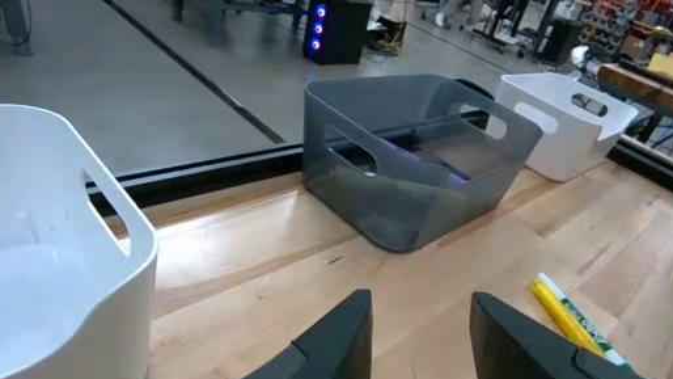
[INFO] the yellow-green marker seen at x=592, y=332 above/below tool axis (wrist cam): Down by 0.109 m.
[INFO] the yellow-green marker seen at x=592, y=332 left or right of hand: Right.
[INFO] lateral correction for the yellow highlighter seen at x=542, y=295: Right.
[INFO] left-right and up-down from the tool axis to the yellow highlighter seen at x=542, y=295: Right by 0.106 m and down by 0.096 m.
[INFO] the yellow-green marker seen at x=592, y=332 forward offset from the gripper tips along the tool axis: 0.163 m.
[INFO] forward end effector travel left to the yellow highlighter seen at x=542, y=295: 0.194 m.
